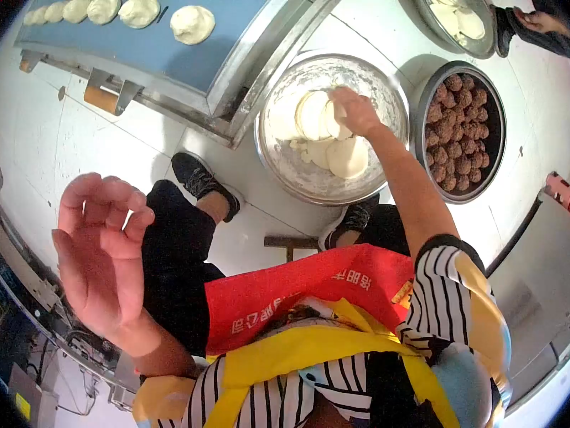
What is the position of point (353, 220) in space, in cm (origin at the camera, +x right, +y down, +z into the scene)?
(19.4, 1.9, 59.7)

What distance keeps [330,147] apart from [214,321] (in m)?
0.499

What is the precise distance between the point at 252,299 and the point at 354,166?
1.517 feet

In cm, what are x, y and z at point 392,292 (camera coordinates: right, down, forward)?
(19.7, 14.4, 34.8)

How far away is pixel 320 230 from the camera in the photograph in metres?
0.689

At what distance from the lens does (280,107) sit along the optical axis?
494mm

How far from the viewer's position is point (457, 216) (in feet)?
2.261

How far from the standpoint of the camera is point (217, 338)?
0.293 m

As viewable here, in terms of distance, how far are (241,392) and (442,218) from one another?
1.091ft

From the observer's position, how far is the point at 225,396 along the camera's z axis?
0.538 feet

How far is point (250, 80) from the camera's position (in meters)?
0.344

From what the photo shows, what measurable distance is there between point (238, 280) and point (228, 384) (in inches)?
7.34

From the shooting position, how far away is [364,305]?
39.6cm

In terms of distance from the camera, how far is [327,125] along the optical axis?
49.9 cm

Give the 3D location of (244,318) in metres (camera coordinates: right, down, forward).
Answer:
(-0.070, 0.182, 0.346)

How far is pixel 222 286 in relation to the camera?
32.7cm
